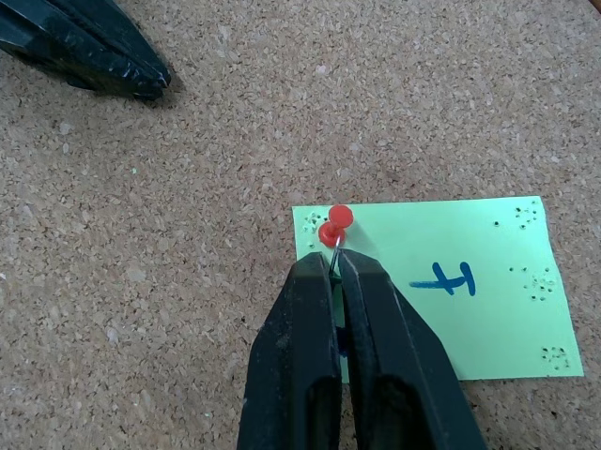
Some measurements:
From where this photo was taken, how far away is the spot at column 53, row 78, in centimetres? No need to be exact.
12 cm

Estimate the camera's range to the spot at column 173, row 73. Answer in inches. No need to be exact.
5 in

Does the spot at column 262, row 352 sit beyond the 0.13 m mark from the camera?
Nope

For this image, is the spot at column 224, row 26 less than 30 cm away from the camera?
Yep

